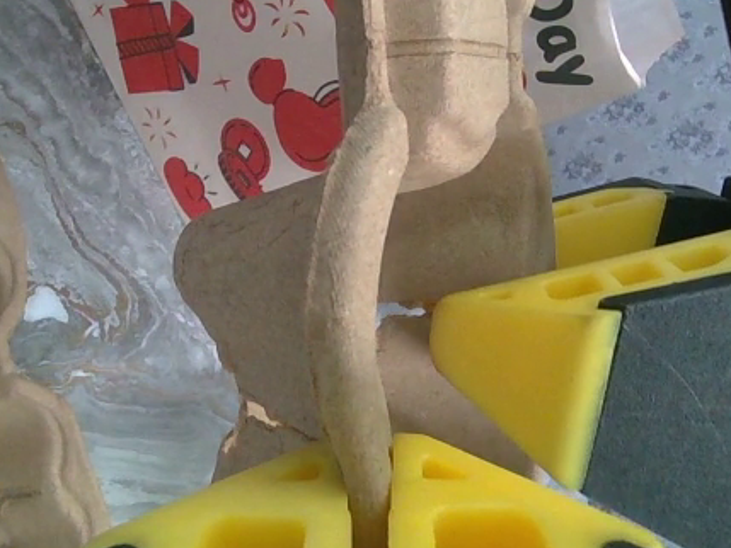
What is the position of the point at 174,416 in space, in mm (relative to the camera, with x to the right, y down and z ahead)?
(-104, 77, 369)

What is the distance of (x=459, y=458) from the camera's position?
8.4 cm

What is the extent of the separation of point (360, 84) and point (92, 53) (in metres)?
0.335

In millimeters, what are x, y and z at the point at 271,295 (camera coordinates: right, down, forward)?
(-14, 3, 99)

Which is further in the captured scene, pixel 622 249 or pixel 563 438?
pixel 622 249

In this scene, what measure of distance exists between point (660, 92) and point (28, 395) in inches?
29.93

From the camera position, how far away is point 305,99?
305mm

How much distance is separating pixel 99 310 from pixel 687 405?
0.299 m

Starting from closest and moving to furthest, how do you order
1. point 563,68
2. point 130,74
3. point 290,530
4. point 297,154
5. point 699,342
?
point 290,530, point 699,342, point 563,68, point 297,154, point 130,74

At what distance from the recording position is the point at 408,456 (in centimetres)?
8.4

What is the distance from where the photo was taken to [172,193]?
385 mm

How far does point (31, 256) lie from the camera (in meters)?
0.322

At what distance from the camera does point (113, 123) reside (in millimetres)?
369

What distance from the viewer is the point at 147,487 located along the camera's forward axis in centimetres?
34.9

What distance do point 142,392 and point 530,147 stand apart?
0.907 ft

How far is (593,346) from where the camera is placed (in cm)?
11.2

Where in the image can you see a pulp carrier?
(399, 104)

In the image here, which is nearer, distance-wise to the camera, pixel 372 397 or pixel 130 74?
pixel 372 397
